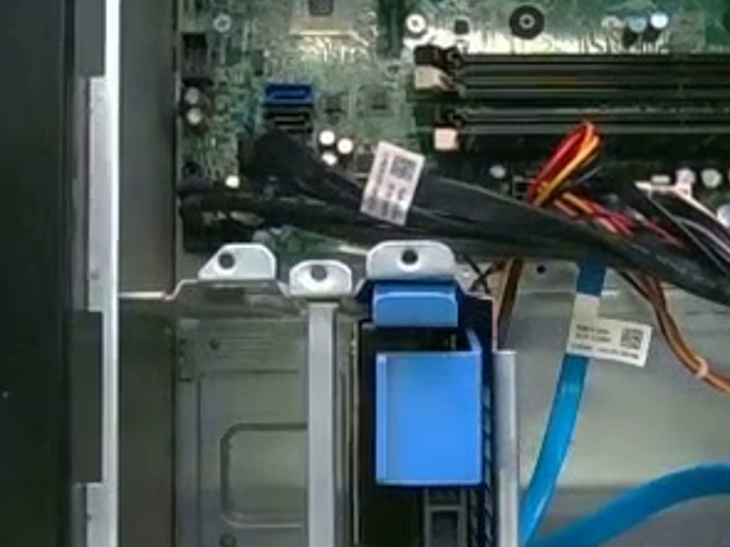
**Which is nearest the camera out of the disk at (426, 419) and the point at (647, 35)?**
the disk at (426, 419)

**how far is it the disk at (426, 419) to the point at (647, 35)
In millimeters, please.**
200 mm

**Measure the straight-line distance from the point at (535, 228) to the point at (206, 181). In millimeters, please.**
108 mm

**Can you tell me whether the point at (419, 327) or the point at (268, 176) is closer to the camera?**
the point at (419, 327)

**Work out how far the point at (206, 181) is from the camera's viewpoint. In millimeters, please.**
312 mm

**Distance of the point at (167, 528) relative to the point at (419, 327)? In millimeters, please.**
169 mm

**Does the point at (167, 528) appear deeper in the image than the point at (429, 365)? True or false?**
true

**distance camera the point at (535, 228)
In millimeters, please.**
264 mm

